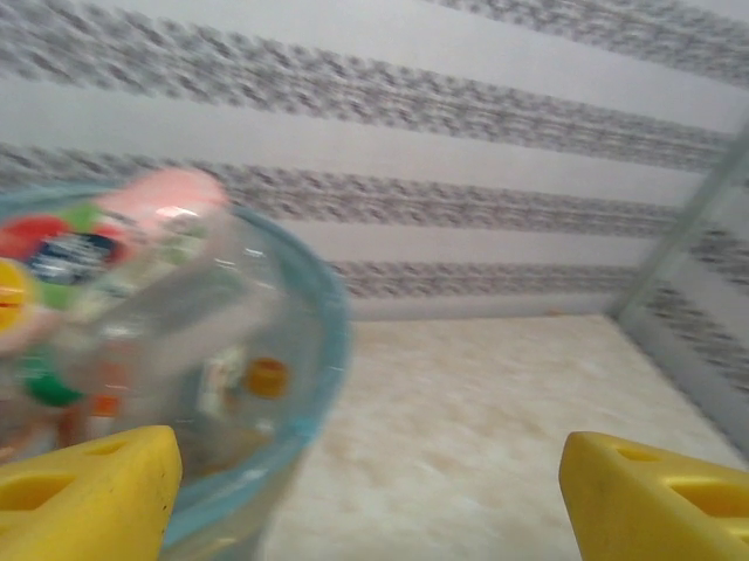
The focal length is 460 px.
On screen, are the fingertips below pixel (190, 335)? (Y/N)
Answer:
Y
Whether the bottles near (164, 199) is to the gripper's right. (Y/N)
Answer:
N
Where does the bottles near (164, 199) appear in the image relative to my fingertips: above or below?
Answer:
above
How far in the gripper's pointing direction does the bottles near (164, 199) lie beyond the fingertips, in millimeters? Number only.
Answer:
215
